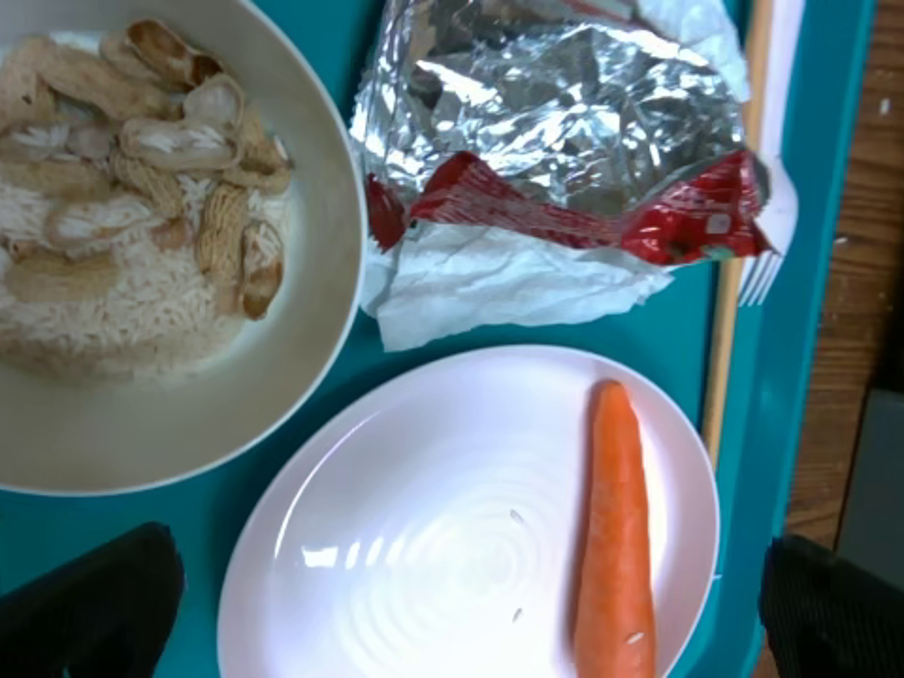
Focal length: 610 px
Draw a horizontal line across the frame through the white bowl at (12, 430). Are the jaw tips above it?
No

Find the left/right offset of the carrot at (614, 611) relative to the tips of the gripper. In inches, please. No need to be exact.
Right 2 inches

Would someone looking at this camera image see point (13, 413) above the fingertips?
Yes

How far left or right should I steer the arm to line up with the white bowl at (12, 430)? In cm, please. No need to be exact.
Left 11 centimetres

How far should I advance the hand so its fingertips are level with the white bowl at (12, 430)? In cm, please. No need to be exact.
5 centimetres

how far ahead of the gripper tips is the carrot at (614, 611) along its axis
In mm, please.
92 millimetres

